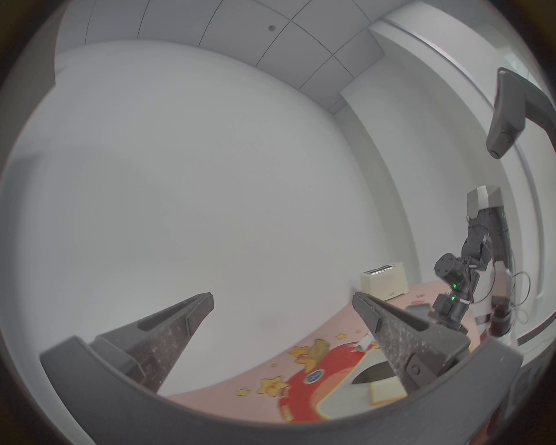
distance from camera to the spot at pixel (250,124)?
Answer:
74.2cm
What depth would a depth sensor at the camera report for the spot at pixel (349,236)?
Answer:
95.4cm
The spot at pixel (328,158) or the spot at pixel (318,241), which one's closer?
Answer:
the spot at pixel (318,241)
Does the spot at pixel (391,244) lie beyond 70cm of the camera? Reply YES or NO.
Answer:
YES
how far away is the spot at pixel (169,242) from the camera in this shot
Answer:
36.7cm
Can you tell how far the spot at pixel (204,274) is from the camera?
Answer:
40.0cm
